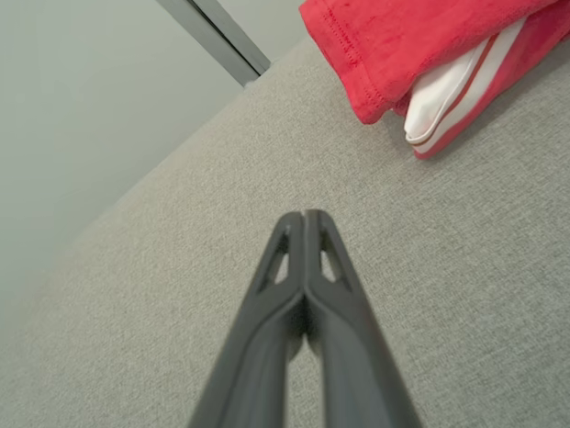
Can you tell how far the point at column 538, row 196 is from the camera?
Its depth is about 8.1 inches.

Any idea how far the point at column 106, row 308 is from the point at column 94, row 125?
About 22.5 inches apart.

Report the point-to-point distance between the point at column 568, row 364 and the point at column 224, row 9.
My estimate is 29.8 inches.

From the camera, how far is the point at column 94, row 125?
I'd estimate 34.3 inches.

Let me know the depth of the point at column 530, row 27.
Around 8.6 inches.

Tell me the distance between the camera and the point at column 106, row 308.
Maybe 15.9 inches.

